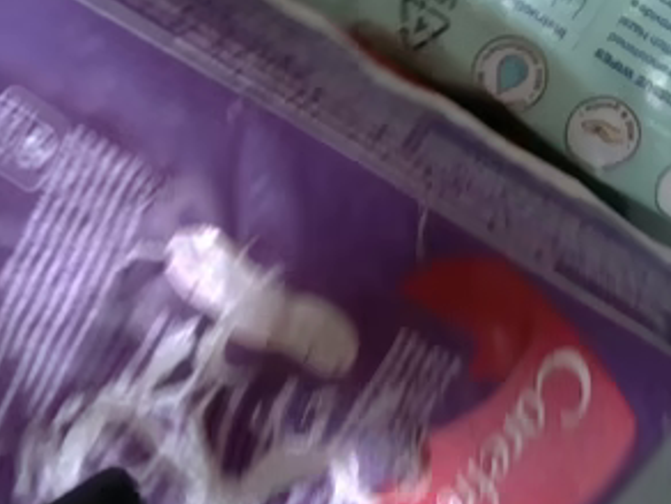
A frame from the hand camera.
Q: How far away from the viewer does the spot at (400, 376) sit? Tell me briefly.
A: Relative to the camera, the spot at (400, 376) sits at a depth of 10.4 cm.
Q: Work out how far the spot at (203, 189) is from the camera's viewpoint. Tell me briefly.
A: Along the camera's viewing axis, the spot at (203, 189) is 10.2 cm out.
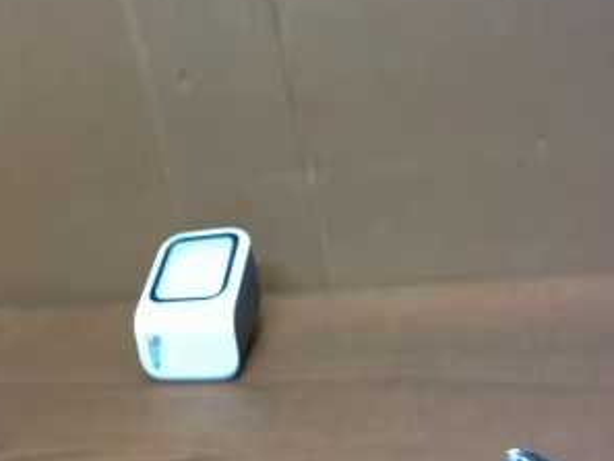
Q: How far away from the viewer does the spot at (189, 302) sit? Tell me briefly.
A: Relative to the camera, the spot at (189, 302) sits at a depth of 55.2 cm.
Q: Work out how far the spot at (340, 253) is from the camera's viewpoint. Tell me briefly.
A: Along the camera's viewing axis, the spot at (340, 253) is 67.6 cm out.
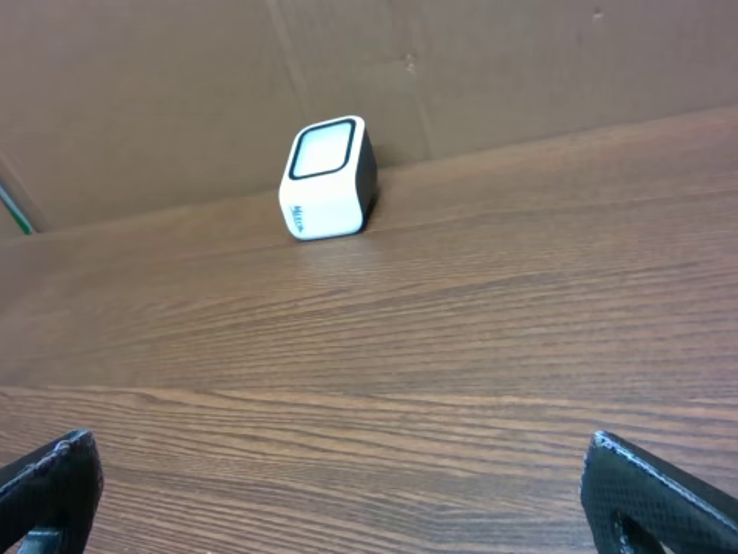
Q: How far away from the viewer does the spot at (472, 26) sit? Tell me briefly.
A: Relative to the camera, the spot at (472, 26) sits at a depth of 53.8 cm.
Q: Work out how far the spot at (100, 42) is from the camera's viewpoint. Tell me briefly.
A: Along the camera's viewing axis, the spot at (100, 42) is 67.1 cm out.
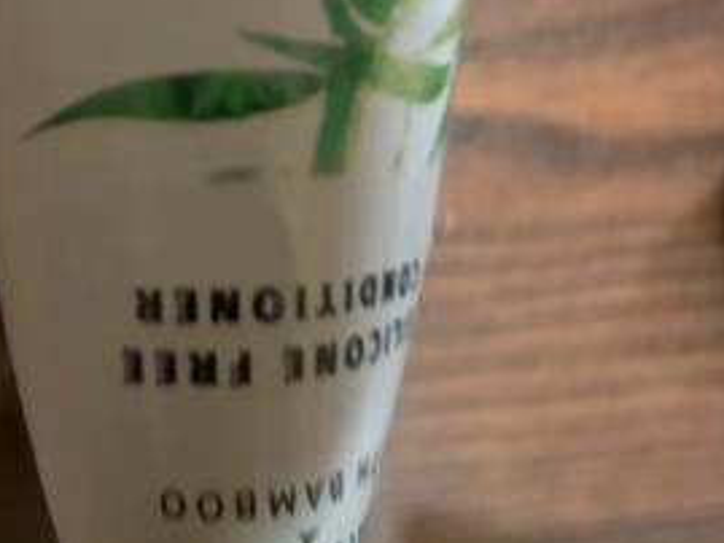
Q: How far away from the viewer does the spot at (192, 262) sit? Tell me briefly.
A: Relative to the camera, the spot at (192, 262) sits at a depth of 6.2 cm.
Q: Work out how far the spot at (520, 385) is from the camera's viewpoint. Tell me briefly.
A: Along the camera's viewing axis, the spot at (520, 385) is 13.5 cm out.
